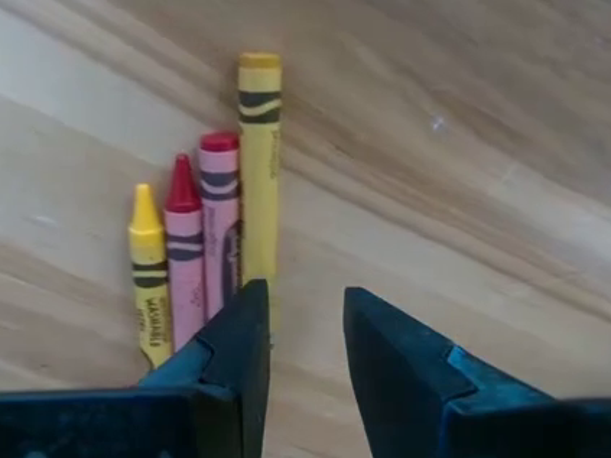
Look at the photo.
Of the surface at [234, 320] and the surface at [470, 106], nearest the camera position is the surface at [234, 320].
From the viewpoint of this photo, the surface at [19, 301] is 116mm away.
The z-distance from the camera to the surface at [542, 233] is 122mm.
